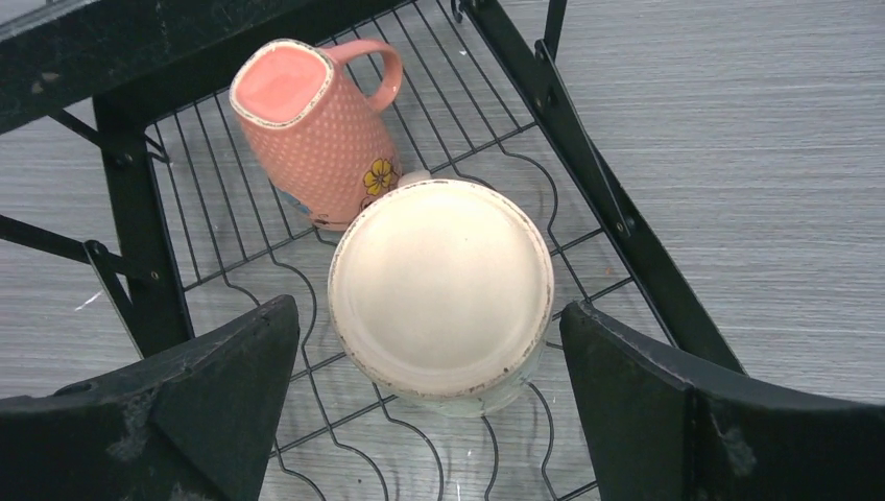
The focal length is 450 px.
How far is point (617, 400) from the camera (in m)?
0.105
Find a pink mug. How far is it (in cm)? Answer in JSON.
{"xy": [320, 143], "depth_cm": 22.9}
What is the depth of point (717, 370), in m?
0.089
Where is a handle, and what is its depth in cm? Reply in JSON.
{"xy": [349, 51], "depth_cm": 24.9}
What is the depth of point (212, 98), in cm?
38.7
